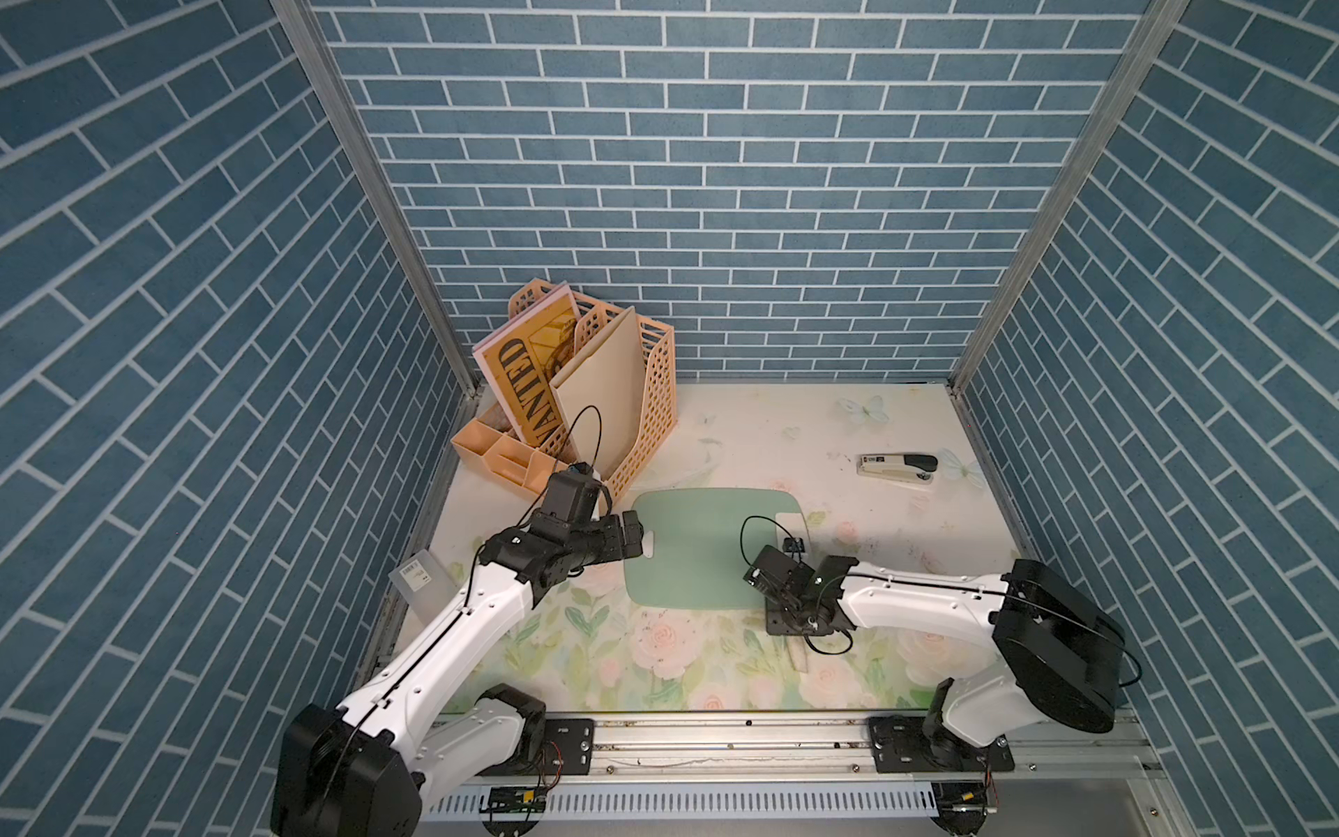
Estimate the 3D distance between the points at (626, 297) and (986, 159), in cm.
70.3
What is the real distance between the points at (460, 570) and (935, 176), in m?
1.097
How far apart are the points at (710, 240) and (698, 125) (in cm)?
20.7
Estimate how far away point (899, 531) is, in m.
0.990
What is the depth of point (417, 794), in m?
0.426
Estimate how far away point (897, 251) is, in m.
1.009
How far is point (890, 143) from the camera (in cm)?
85.6
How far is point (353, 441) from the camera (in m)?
0.848
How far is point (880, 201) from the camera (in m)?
0.931
